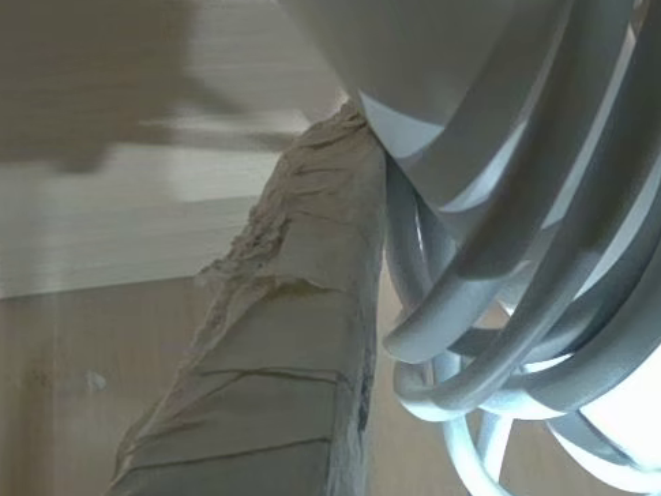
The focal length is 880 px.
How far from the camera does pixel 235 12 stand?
0.178m

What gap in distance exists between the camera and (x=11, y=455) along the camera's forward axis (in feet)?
0.802

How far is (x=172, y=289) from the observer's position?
26.7 cm

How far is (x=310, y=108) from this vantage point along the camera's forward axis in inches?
8.33
